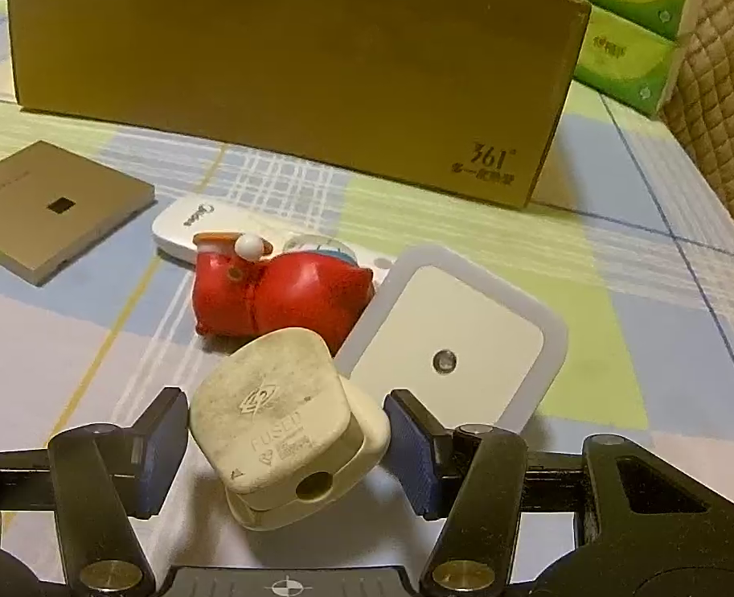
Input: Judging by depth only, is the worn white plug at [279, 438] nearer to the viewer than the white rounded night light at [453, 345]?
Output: yes
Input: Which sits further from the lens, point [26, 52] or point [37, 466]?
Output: point [26, 52]
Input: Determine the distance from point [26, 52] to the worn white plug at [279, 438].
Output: 31.9cm
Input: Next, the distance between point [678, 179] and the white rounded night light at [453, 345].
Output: 36.0cm
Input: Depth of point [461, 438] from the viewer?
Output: 10.4cm
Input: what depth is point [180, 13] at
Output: 28.5cm
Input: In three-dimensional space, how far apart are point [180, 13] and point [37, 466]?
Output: 27.5cm
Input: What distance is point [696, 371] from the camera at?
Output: 26.8cm
